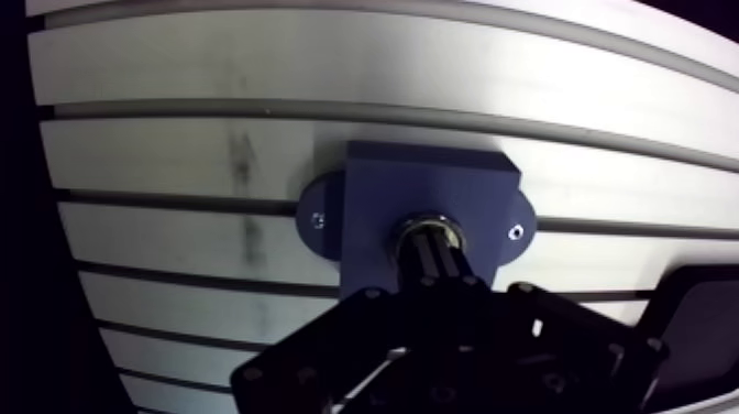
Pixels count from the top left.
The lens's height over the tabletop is 7.2 inches.
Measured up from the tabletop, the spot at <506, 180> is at 0.9 inches.
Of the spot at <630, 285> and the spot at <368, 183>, the spot at <368, 183> is higher.
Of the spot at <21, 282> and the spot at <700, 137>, the spot at <700, 137> is lower.
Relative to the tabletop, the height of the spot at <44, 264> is 0.9 inches.
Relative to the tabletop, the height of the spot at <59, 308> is 1.0 inches.
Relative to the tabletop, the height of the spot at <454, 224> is 1.0 inches.
